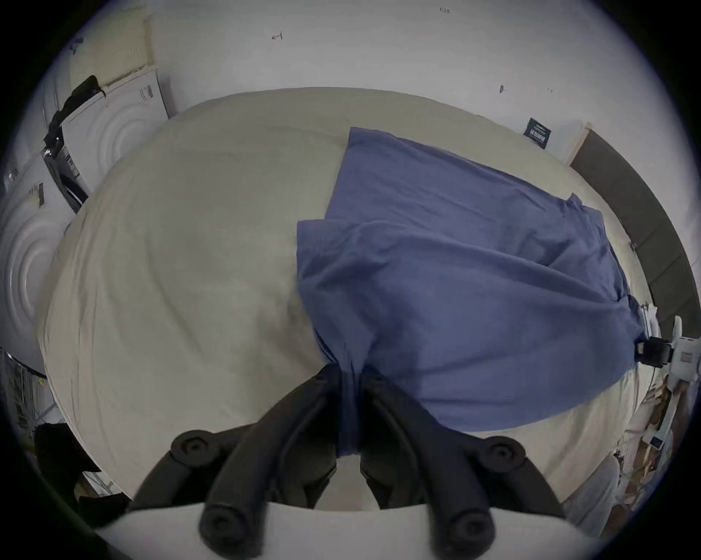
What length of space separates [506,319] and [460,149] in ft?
0.99

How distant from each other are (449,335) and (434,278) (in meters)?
0.04

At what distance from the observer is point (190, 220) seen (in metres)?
0.16

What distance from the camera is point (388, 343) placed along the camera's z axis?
136mm

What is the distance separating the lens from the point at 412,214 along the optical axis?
179 mm

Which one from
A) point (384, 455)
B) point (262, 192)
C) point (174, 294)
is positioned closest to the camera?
point (384, 455)

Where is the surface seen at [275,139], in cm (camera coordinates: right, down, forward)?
(-11.2, -20.8, 24.6)

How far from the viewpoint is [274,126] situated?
27.8 centimetres

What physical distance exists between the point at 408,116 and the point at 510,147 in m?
0.32

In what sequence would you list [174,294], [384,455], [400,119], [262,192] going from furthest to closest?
1. [400,119]
2. [262,192]
3. [174,294]
4. [384,455]

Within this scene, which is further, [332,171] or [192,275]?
[332,171]

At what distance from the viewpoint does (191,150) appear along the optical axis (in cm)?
24.9

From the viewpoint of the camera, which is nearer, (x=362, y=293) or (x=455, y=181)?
(x=362, y=293)

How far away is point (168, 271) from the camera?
0.448ft

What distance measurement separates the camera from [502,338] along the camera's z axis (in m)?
0.14

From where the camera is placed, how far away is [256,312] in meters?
0.13

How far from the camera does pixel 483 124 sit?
0.49 meters

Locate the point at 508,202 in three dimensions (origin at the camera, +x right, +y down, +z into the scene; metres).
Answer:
(0.203, -0.102, 0.204)

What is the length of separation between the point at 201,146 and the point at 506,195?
19.42 inches

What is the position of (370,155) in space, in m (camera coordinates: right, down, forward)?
(0.022, -0.149, 0.215)

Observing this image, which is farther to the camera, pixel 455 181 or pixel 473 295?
pixel 455 181

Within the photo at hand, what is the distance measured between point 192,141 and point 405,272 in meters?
0.47

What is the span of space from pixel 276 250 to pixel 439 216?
0.493 feet
